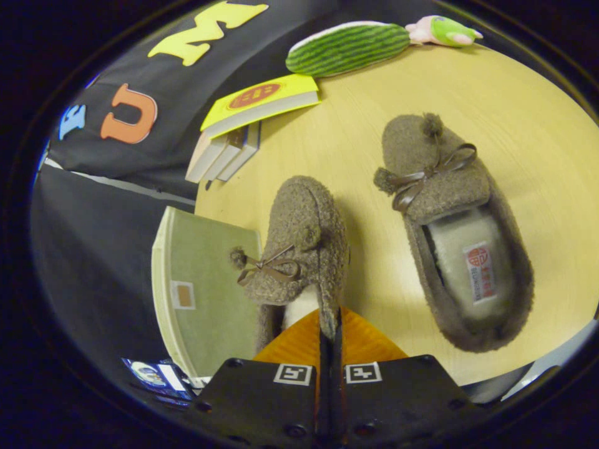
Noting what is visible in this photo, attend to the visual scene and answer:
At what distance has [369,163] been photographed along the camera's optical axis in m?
0.24

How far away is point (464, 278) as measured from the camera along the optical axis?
133mm

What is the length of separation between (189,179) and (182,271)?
0.38 metres

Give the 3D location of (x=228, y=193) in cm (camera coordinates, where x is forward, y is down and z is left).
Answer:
(54.2, -9.9, 19.9)

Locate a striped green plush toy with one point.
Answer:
(347, 49)

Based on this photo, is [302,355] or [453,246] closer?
[302,355]

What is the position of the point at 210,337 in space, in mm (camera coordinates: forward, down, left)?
(207, 161, 121)

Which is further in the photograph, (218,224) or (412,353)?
(218,224)

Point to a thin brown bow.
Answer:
(259, 265)

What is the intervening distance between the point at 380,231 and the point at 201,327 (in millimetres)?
261

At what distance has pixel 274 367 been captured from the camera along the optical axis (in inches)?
2.54

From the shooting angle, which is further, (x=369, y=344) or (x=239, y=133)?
(x=239, y=133)

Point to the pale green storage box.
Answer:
[204, 294]

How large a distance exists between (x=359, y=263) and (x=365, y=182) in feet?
0.38

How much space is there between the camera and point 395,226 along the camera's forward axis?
206mm

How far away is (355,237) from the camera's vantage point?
242mm

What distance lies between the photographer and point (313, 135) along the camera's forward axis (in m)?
0.33

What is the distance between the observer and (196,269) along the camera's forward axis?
24.6 cm

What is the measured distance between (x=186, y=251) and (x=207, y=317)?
10.4 centimetres

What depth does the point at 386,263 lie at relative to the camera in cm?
20.7
